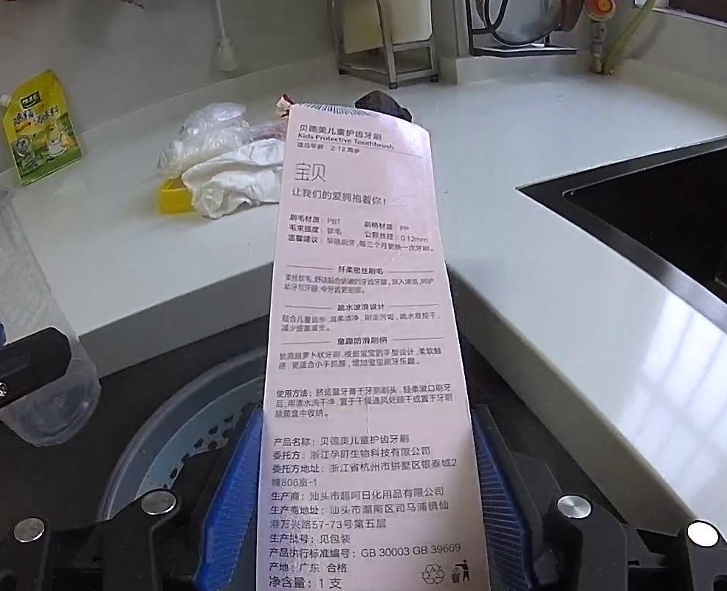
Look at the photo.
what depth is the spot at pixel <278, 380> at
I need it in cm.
12.0 centimetres.
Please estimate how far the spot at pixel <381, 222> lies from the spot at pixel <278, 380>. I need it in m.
0.062 metres.
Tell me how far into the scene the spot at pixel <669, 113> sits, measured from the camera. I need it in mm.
464 millimetres.
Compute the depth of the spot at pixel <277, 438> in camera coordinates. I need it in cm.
10.9 centimetres.
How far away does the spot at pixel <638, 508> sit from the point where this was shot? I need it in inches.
5.6 inches.
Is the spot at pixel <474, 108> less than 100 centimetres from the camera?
Yes.
